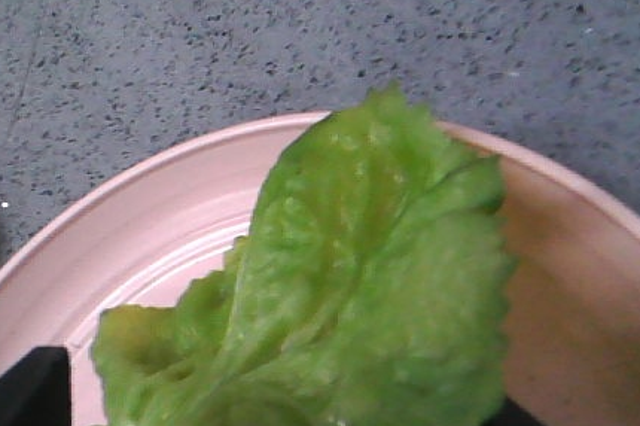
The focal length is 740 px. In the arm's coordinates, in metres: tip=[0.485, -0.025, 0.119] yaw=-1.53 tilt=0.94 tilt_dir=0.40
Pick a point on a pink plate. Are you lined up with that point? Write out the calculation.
Pink plate: pixel (613, 323)
Spot straight below the gripper: (245, 404)
Offset right in the picture ≈ 0.059 m
Offset up in the picture ≈ 0.022 m
Picture right, in the arm's axes = (cos(yaw), sin(yaw)) = (cos(-1.53), sin(-1.53)) = (0.041, -0.999)
Picture up, in the arm's axes = (-sin(yaw), cos(yaw)) = (0.999, 0.041)
Move = offset right × picture right + offset up × picture up = 0.059 × (0.041, -0.999) + 0.022 × (0.999, 0.041) = (0.024, -0.058) m
Goal = tip + move = (0.485, -0.025) + (0.024, -0.058) = (0.509, -0.083) m
Distance to move = √(0.024² + (-0.058)²) = 0.063 m
Lined up (within 0.02 m)? 0.063 ≥ 0.02, so no
